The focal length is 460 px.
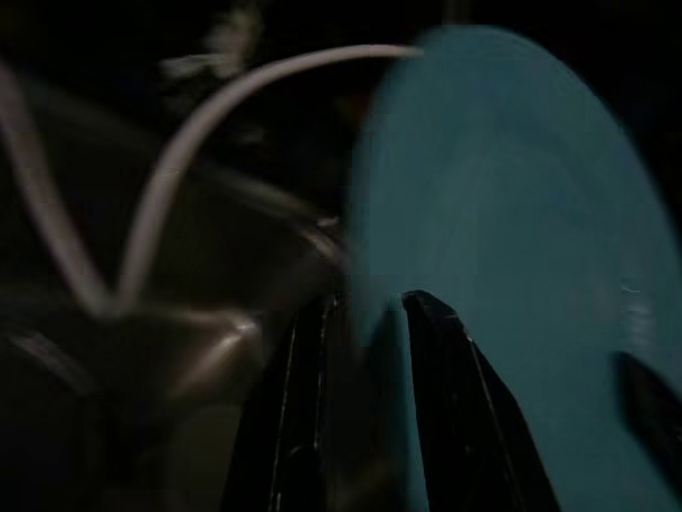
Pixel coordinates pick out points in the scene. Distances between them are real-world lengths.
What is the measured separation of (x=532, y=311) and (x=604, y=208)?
0.078 metres

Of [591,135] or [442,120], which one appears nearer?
[442,120]

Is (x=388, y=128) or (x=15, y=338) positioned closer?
(x=388, y=128)

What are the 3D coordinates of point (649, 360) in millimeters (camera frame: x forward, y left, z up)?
(200, -136, -46)

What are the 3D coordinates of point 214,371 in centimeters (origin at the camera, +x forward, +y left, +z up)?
(52.3, 14.7, -13.4)

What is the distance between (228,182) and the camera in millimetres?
444

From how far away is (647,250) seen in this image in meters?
0.212

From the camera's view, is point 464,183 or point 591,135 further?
point 591,135

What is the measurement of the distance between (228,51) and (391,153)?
37.1 cm

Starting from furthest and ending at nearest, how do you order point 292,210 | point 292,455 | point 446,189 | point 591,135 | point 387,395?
point 292,210
point 591,135
point 446,189
point 387,395
point 292,455

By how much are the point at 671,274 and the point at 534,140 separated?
0.101m

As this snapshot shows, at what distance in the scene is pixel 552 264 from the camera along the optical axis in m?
0.180

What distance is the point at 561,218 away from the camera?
18.9 cm

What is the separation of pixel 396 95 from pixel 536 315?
0.309 ft

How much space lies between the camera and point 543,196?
0.181 m

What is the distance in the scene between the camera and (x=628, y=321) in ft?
0.653

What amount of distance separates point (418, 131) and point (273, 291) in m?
0.467

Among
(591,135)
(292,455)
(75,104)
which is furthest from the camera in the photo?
(75,104)

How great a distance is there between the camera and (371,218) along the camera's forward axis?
0.369 ft

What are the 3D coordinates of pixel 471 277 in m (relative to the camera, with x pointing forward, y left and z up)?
(0.140, -0.040, -0.007)

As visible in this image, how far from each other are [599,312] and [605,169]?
0.064m

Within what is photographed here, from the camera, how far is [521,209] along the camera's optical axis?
0.546ft

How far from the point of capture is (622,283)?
20.3 cm
